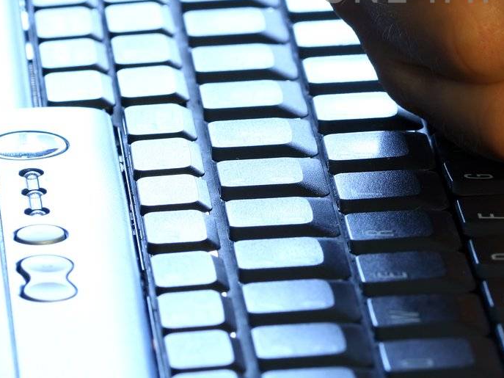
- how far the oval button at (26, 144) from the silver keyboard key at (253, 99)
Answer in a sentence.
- Measured in 3D, the distance from the oval button at (26, 144) to the silver keyboard key at (253, 99) is 0.036m.
